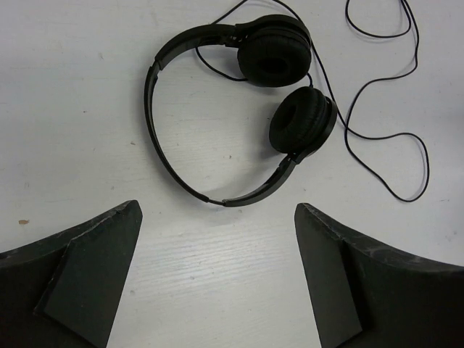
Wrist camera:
Looking at the earcup located at <299, 121> and the black headphones, the one closer to the robot's fingers is the earcup.
